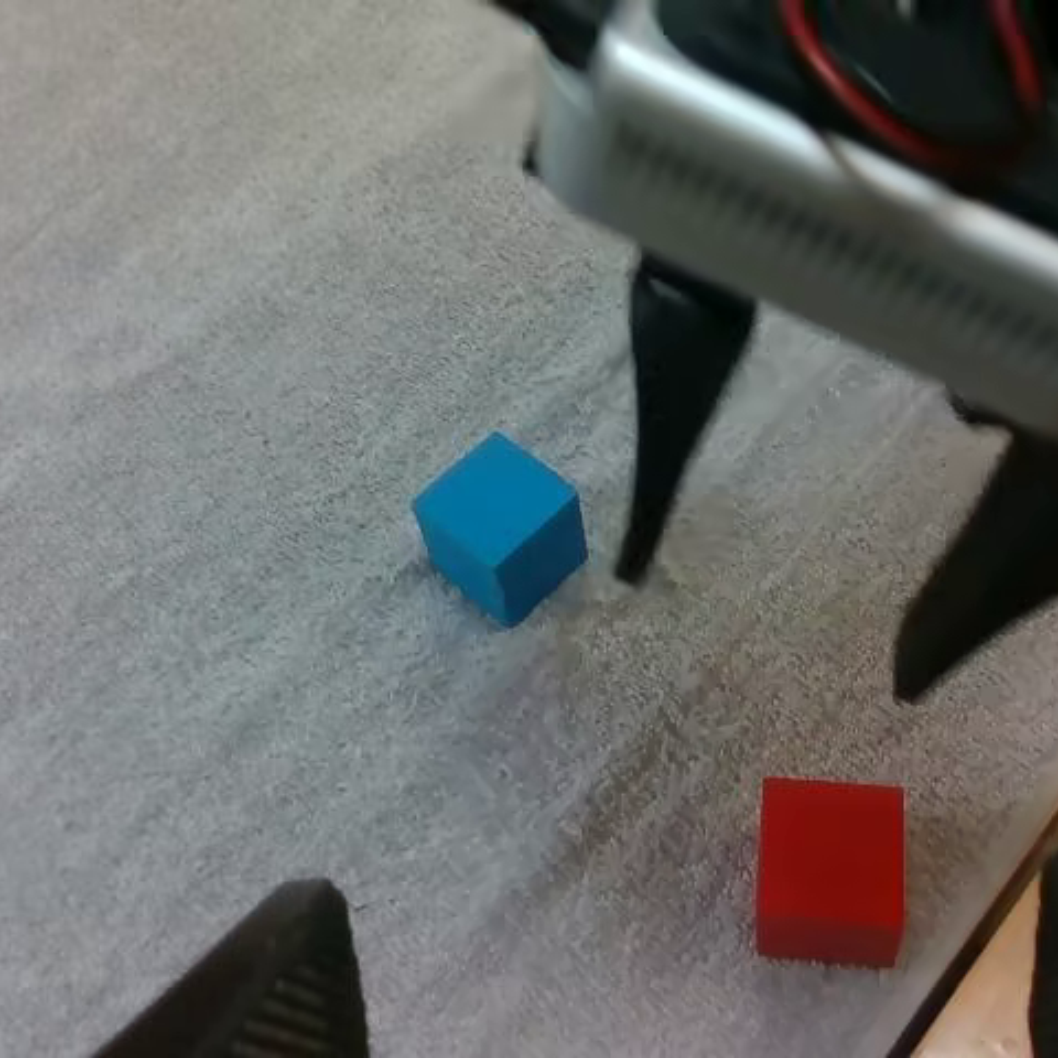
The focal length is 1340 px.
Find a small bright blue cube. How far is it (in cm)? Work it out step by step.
Position in the image: (501, 519)
Edges: (448, 472), (559, 582)
Size in pixels = sqrt((559 - 448)^2 + (582 - 472)^2) = 156 px
Physical size ≈ 5.2 cm
Distance = focal length * physical size / size in pixels = 1340 * 5.2 / 156 = 44.7 cm
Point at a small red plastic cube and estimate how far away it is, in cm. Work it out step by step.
Position in the image: (829, 893)
Edges: (760, 868), (903, 876)
Size in pixels = sqrt((903 - 760)^2 + (876 - 868)^2) = 143 px
Physical size ≈ 3.5 cm
Distance = focal length * physical size / size in pixels = 1340 * 3.5 / 143 = 32.8 cm
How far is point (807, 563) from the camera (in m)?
0.453
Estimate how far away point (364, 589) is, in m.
0.461
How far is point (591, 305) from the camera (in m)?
0.523
